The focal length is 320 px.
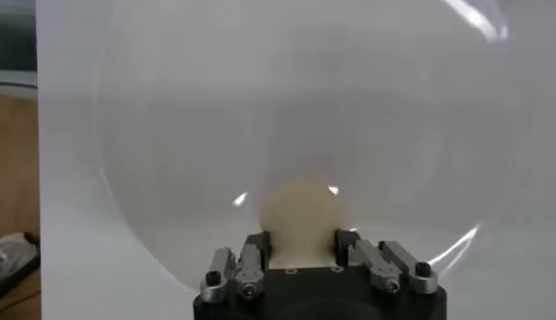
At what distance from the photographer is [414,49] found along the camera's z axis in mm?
257

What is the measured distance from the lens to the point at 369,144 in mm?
262

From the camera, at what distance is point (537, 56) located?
27.0 centimetres

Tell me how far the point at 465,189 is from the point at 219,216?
0.696ft

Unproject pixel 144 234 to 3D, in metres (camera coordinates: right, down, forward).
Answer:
(-0.106, 0.059, 0.256)

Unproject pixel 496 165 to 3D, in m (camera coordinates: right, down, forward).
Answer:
(0.192, 0.005, 0.273)

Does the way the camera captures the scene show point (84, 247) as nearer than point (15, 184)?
Yes

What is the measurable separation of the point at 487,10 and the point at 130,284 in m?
0.373

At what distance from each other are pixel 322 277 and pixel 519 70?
0.257 m

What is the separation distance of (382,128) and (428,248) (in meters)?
0.113

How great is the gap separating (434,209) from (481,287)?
8.7cm

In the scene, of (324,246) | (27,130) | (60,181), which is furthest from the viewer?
(27,130)

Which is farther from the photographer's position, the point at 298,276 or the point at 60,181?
the point at 60,181

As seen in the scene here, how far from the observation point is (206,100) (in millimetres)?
253

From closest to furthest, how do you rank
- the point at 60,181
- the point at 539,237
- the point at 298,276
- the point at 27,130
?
the point at 298,276 → the point at 60,181 → the point at 539,237 → the point at 27,130

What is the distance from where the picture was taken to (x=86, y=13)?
0.803 feet

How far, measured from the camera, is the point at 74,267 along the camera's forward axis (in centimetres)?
25.4

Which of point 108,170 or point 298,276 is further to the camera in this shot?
point 108,170

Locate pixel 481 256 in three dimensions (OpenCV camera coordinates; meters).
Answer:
(0.183, 0.086, 0.277)

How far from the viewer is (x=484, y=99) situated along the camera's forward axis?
0.874 ft

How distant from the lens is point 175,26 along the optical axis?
0.243 m

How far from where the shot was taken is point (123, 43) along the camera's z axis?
243 mm

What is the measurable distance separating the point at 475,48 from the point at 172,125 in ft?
0.840
